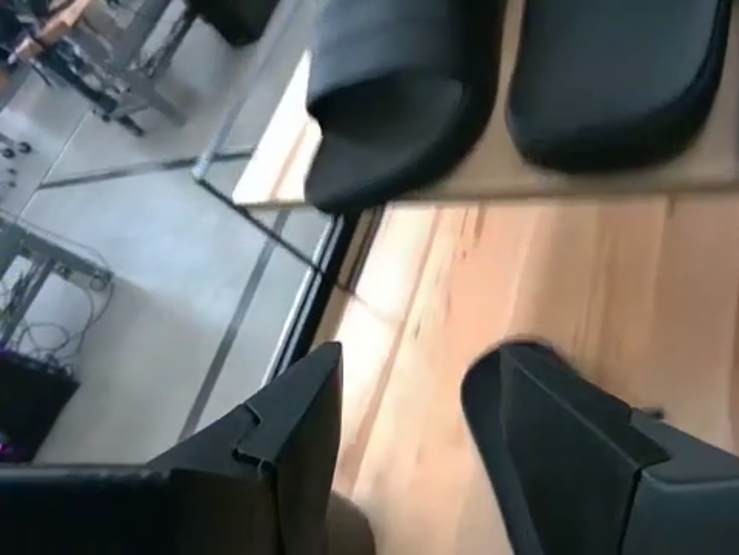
Camera-to-point at [698, 190] range in millimeters? It's roughly 189 mm from the lens.
Camera-to-point at [454, 452] range in millimeters? It's roughly 344 mm from the lens.
Camera-to-point at [422, 338] range in millimeters? It's roughly 406 mm from the lens.
Camera-to-point at [73, 450] range in millimeters? It's roughly 2242 mm from the lens.
Camera-to-point at [110, 51] range in millimeters? It's roughly 2982 mm from the lens.
Camera-to-point at [371, 369] range in millimeters? It's roughly 420 mm from the lens.
Please report the distance between the lens and the point at [177, 34]. Measure in millimeters. Somewhere near 3255 mm.
